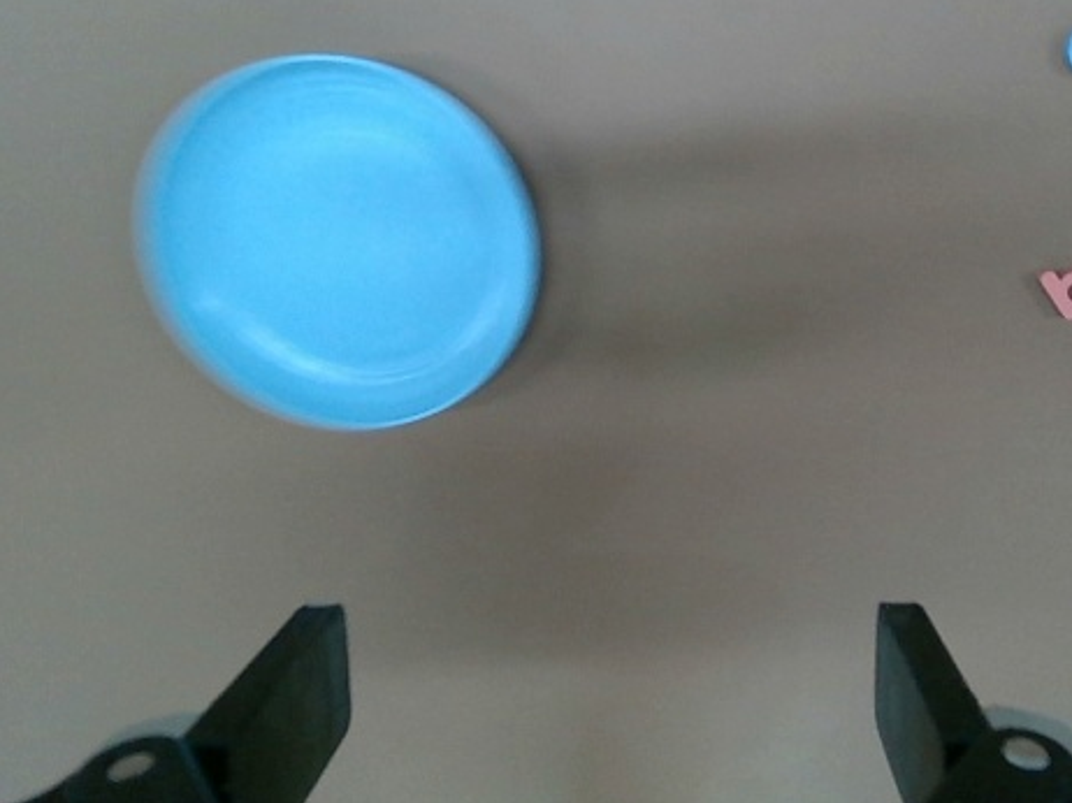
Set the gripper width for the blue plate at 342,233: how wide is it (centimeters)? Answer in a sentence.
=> Side to side, the width of the blue plate at 342,233 is about 20.5 cm.
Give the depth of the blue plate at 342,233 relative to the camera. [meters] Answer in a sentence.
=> From where the picture was taken, the blue plate at 342,233 is about 0.469 m away.
